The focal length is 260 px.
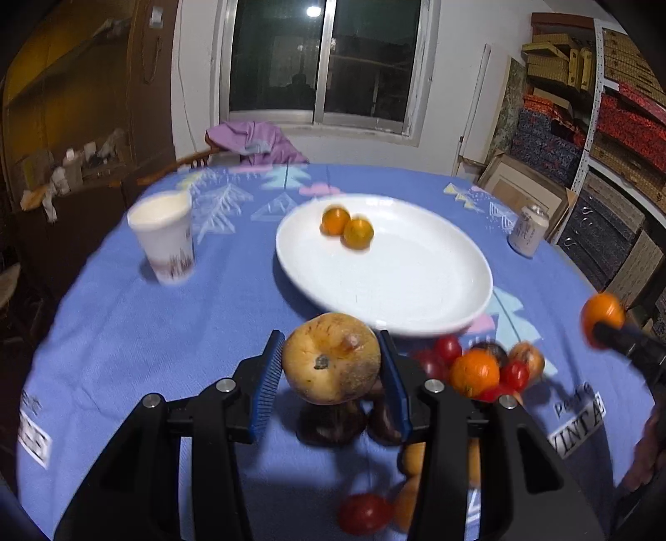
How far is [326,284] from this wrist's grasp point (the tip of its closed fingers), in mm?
136

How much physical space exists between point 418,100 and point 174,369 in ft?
5.35

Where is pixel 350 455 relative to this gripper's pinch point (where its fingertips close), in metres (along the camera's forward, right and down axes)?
(0.014, 0.015, 0.090)

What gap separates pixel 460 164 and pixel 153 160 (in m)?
1.72

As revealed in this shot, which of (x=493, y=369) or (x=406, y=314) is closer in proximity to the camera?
(x=493, y=369)

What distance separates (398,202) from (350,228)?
120 millimetres

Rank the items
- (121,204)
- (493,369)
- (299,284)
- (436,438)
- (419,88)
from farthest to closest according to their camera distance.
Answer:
(419,88), (121,204), (299,284), (493,369), (436,438)

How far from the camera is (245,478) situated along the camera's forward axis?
12.2 centimetres

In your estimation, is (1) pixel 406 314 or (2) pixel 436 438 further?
(1) pixel 406 314

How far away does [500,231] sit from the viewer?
0.44 m

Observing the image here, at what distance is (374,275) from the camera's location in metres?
0.29

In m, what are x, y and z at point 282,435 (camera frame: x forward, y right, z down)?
(0.151, -0.033, 0.112)

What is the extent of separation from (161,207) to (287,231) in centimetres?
15.1

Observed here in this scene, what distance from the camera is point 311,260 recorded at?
0.29m

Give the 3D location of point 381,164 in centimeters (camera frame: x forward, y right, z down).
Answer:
(136.2, 30.5, -63.6)

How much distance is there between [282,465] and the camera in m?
0.13

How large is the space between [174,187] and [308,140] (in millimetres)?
983

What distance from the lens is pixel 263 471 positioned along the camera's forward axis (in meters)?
0.13

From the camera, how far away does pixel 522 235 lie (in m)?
0.37

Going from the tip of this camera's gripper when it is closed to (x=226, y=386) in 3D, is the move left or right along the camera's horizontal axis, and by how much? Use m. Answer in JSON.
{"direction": "left", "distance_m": 0.034}

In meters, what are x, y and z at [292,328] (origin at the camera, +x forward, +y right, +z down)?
(0.225, -0.033, 0.049)

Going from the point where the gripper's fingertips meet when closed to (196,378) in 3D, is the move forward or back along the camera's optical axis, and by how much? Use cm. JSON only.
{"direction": "forward", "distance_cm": 4.2}

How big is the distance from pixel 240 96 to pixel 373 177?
1152mm

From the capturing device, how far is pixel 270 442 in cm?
14.6

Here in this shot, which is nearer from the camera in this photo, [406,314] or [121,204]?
[406,314]

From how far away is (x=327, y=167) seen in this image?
0.55 meters

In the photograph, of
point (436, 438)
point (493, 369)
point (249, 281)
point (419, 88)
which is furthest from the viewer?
point (419, 88)
